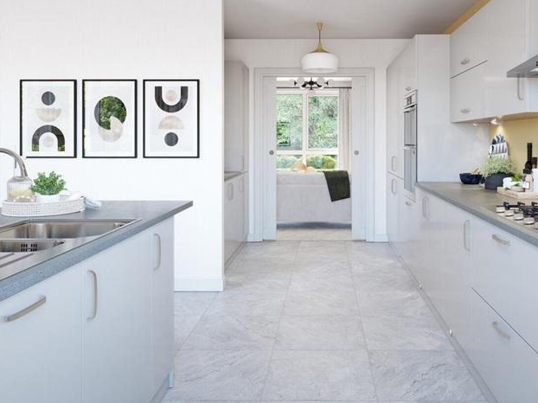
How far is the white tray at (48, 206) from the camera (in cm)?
189.6
